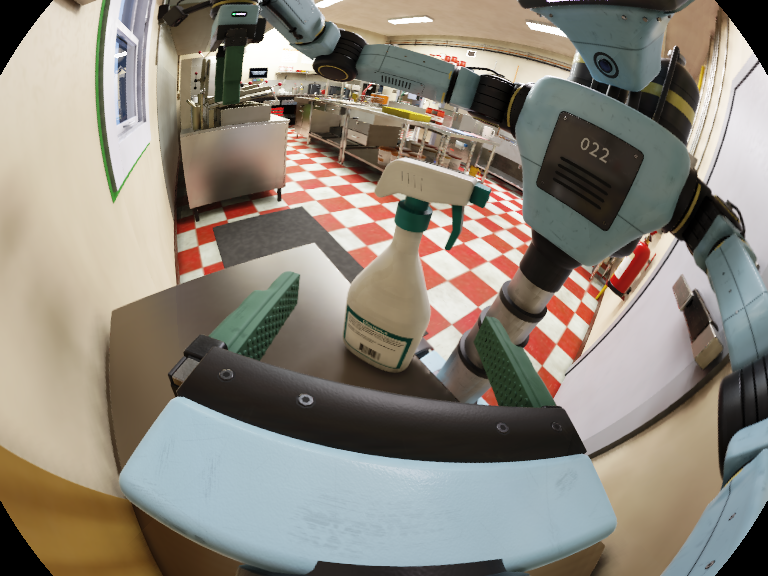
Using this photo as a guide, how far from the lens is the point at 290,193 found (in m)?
2.570

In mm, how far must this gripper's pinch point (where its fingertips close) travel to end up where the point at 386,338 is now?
162

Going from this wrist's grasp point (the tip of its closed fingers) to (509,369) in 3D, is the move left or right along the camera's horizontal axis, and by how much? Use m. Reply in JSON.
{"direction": "right", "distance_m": 0.054}

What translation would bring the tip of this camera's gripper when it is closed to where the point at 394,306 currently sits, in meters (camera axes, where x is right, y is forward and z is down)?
(0.006, 0.128, 0.007)

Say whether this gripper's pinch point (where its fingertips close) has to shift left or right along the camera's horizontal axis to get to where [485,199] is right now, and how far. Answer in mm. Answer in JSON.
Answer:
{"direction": "right", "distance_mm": 75}

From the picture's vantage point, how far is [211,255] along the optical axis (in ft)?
5.399

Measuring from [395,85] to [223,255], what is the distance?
1717 millimetres

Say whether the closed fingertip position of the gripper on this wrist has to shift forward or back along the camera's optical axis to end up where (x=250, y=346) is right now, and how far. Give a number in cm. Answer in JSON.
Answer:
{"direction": "back", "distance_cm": 6.2}

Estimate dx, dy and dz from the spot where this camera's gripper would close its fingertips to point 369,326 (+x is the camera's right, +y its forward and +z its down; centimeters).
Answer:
(-2.2, 15.7, 3.2)

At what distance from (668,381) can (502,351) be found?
2.229 feet

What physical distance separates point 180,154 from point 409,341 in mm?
5543

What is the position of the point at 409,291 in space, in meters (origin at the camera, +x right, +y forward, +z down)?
(0.026, 0.268, 0.004)

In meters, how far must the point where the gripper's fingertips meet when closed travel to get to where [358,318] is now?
0.166

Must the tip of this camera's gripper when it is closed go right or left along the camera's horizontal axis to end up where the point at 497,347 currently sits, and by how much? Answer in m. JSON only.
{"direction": "right", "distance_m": 0.055}

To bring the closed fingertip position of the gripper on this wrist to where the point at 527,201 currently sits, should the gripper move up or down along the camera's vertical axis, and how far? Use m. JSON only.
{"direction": "up", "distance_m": 0.162}

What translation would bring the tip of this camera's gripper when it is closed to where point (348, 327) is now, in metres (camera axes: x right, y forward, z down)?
(-0.051, 0.187, 0.038)

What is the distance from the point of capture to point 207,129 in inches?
58.62

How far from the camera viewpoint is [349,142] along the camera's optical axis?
12.424 ft

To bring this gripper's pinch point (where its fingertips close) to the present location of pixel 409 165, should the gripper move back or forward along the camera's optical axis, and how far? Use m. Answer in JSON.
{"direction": "forward", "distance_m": 0.049}

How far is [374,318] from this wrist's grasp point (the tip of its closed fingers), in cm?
14.8
